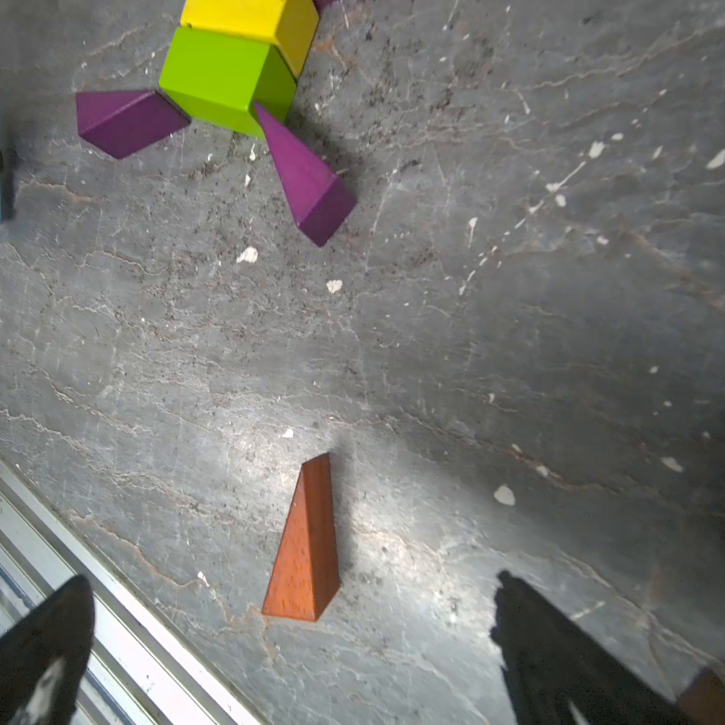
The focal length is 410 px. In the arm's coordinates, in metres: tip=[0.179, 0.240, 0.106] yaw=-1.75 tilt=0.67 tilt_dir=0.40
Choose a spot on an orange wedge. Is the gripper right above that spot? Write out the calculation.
Orange wedge: pixel (309, 539)
Where the gripper would land: (390, 502)
Gap right in the picture ≈ -0.026 m
Gap up in the picture ≈ -0.011 m
Picture right, in the arm's axes = (cos(yaw), sin(yaw)) = (cos(-1.75), sin(-1.75)) = (-0.178, -0.984)
Picture up, in the arm's axes = (-sin(yaw), cos(yaw)) = (0.984, -0.178)
Move = gap right × picture right + gap up × picture up = -0.026 × (-0.178, -0.984) + (-0.011) × (0.984, -0.178) = (-0.006, 0.028) m
New position = tip + move = (0.179, 0.240) + (-0.006, 0.028) = (0.173, 0.268) m
Length of the move = √((-0.006)² + 0.028²) = 0.029 m
Lined up (within 0.02 m)? 0.029 ≥ 0.02, so no
